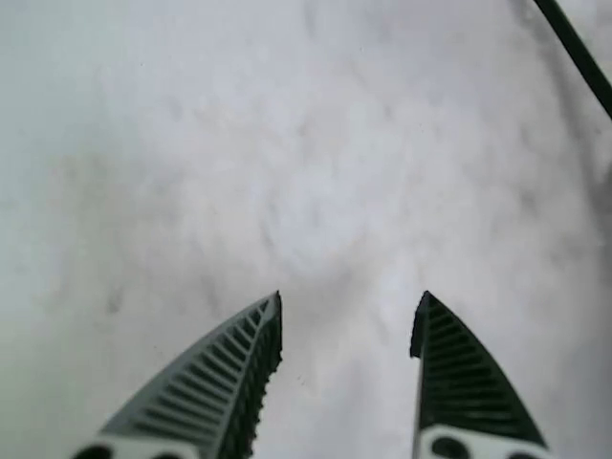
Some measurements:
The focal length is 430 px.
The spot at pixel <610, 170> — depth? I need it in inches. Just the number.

5.1

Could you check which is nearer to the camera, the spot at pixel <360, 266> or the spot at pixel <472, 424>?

spot at pixel <472, 424>

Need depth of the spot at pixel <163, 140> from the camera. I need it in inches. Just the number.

6.1

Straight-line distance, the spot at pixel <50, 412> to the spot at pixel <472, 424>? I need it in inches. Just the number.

5.6

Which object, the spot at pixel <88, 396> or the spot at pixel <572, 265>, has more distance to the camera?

spot at pixel <88, 396>

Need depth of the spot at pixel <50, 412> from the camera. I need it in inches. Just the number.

6.0

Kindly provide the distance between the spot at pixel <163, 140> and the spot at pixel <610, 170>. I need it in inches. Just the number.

5.7

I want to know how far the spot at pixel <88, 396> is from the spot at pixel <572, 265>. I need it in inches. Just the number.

6.4

